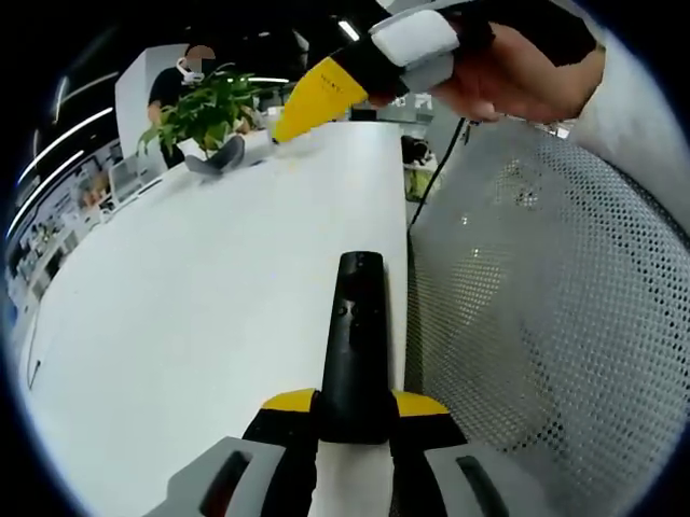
Would you say the black remote @ (356, 351) lies more than 9.5 inches from where the camera is?
=> No.
Would you say the white table @ (194, 312) lies more than 11 inches from where the camera is?
=> No.
Would you say point (396, 306) lies more than 5 inches from where the camera is?
=> Yes.
Would you say point (347, 182) lies more than 9 inches from where the camera is?
=> Yes.
Would you say point (289, 433) lies more than 1 inch from where the camera is?
=> Yes.
Would you say point (396, 250) lies more than 6 inches from where the camera is?
=> Yes.
For my depth test, please say which of point (308, 274) and point (301, 93) is the farther object.
=> My answer is point (308, 274).
